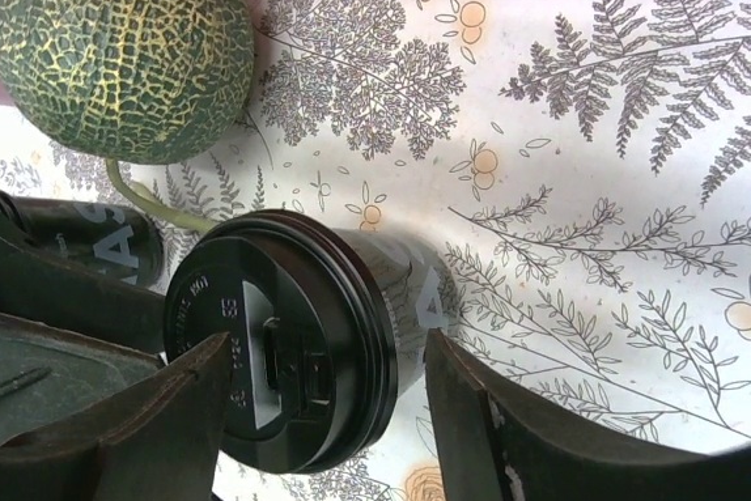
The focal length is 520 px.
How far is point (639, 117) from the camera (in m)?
0.179
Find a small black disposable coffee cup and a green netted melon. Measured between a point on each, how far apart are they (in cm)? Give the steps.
Small black disposable coffee cup: pixel (327, 313), depth ≈ 14.8 cm
Green netted melon: pixel (124, 58), depth ≈ 20.2 cm
Difference in the image plane ≈ 12.7 cm
Depth difference = 20.2 - 14.8 = 5.4 cm
Distance = √(difference in the image plane² + depth difference²) = √(12.7² + 5.4²) = 13.8 cm
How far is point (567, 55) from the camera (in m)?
0.190
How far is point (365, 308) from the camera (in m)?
0.154
